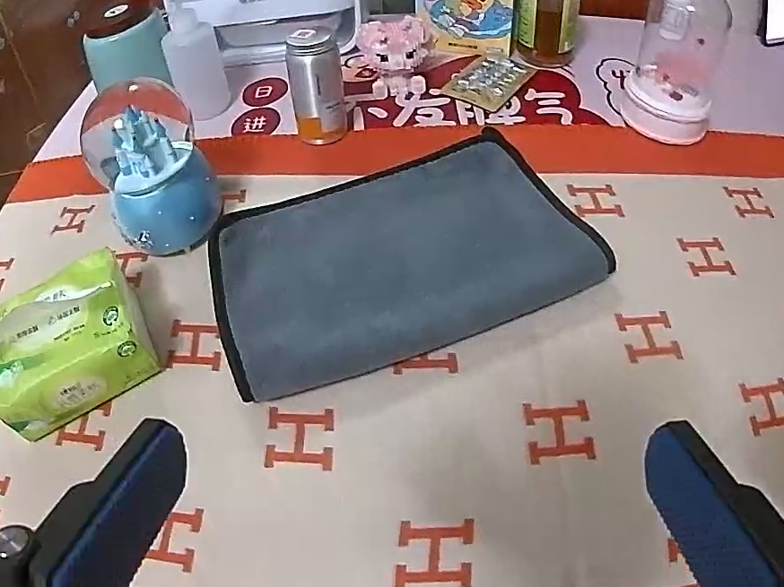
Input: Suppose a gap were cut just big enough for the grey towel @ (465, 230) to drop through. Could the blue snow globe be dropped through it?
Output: Yes
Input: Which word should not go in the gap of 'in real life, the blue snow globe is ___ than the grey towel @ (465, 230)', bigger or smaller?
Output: Bigger
